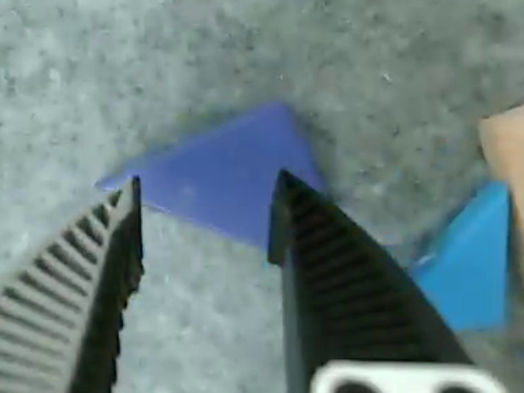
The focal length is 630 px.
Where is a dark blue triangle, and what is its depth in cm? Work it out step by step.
Location: (213, 182)
Endpoints: (191, 137), (234, 238)
Size in the image = √((234 - 191)² + (238 - 137)²) = 110 px
Real size ≈ 2.5 cm
Distance from the camera = focal length · real size / size in the image = 630 · 2.5 / 110 = 14.3 cm
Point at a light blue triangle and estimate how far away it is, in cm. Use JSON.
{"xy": [461, 277], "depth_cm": 13.9}
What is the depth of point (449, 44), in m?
0.152
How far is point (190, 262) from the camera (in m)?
0.148
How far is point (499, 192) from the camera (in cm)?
14.1
